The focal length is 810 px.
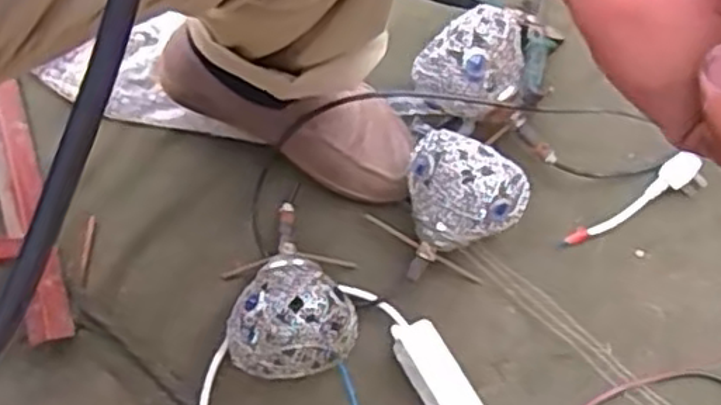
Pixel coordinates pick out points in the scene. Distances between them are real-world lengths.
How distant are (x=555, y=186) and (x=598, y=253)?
7.3 cm

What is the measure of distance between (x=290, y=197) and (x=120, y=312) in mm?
184

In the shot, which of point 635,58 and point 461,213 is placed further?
point 461,213

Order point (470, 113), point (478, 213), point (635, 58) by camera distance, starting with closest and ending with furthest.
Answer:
point (635, 58)
point (478, 213)
point (470, 113)

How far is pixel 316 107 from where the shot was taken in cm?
68.2

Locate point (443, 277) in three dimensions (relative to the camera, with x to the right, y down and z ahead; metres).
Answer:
(0.076, 0.069, 0.744)

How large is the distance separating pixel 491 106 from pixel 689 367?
11.43 inches

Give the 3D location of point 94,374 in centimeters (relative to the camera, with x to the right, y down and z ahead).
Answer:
(-23.2, 15.0, 71.5)

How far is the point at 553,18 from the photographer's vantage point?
79.4 cm

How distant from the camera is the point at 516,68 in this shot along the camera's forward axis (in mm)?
707

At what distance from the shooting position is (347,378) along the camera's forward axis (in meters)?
0.715

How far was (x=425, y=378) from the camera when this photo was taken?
0.676 metres

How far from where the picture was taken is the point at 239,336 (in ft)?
2.176

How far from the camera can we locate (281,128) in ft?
2.318

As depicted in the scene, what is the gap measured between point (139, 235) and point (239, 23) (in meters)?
0.314

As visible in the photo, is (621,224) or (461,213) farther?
(621,224)

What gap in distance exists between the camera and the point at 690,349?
2.372 feet

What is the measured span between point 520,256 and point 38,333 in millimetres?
429

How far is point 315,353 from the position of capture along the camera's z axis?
2.330ft

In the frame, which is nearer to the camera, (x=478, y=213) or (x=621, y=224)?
(x=478, y=213)

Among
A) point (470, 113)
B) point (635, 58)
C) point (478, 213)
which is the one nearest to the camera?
point (635, 58)

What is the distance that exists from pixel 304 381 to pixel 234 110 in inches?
9.64

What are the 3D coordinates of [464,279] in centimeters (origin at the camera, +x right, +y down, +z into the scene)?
(9.5, 7.0, 74.3)
